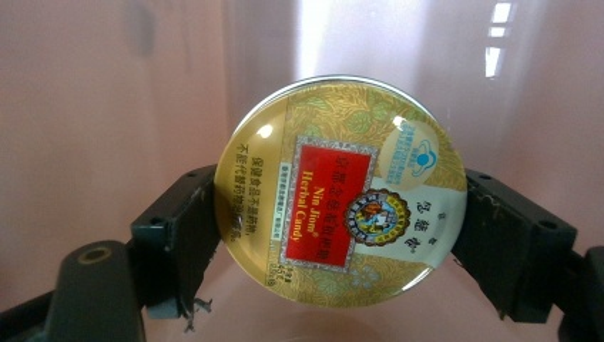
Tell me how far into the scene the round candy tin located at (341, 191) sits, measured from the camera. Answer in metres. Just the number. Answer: 0.082
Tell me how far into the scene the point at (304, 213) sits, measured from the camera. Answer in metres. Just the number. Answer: 0.084
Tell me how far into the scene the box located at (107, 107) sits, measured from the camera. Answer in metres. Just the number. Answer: 0.181
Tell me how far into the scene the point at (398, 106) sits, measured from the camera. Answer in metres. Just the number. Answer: 0.074
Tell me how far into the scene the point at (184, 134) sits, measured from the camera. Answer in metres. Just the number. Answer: 0.180
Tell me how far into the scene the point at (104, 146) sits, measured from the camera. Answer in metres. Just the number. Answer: 0.191
